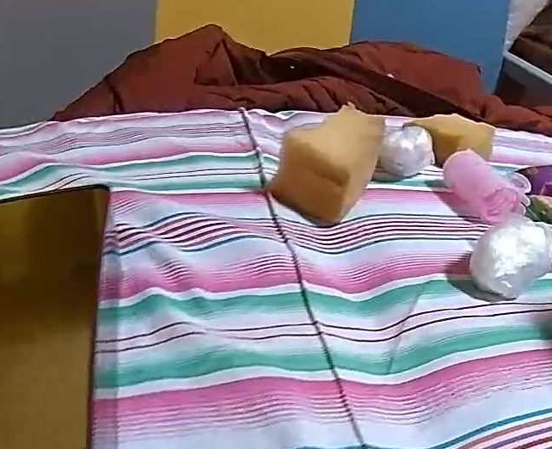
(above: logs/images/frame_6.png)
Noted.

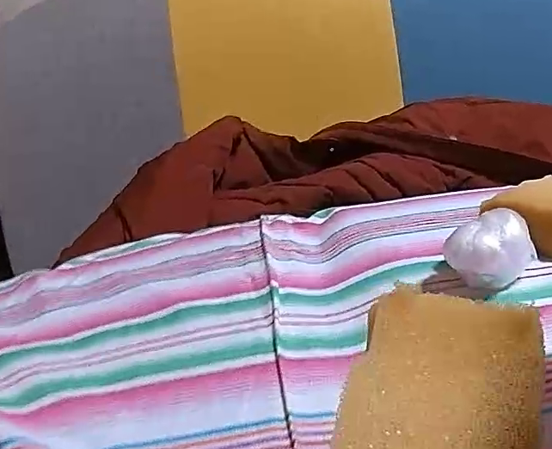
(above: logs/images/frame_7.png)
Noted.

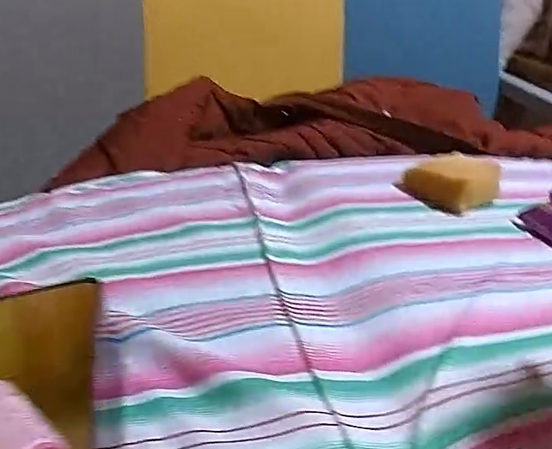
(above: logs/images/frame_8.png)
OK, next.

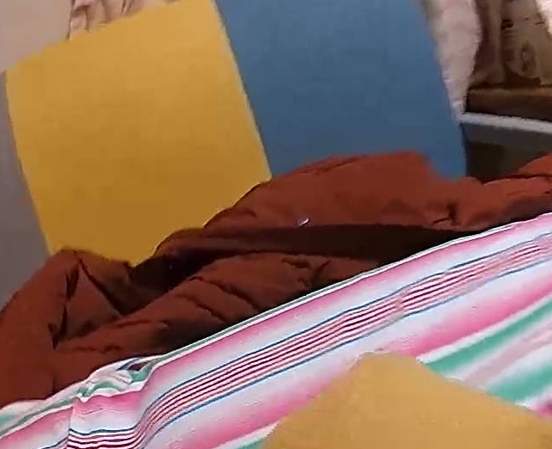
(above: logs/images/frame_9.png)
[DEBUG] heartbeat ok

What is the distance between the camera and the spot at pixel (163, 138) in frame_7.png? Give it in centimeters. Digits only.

89.0

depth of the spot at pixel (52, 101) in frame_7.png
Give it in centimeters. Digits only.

87.5

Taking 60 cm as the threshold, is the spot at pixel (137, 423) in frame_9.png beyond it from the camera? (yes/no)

No.

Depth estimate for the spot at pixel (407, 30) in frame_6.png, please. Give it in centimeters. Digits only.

104.0

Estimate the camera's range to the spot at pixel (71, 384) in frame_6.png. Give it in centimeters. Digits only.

22.1

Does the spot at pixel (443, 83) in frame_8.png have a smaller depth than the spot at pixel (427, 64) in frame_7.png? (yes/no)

No.

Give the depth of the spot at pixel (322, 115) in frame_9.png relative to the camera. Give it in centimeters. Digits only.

88.3

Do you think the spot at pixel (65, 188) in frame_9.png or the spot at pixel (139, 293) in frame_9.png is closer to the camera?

spot at pixel (139, 293) in frame_9.png

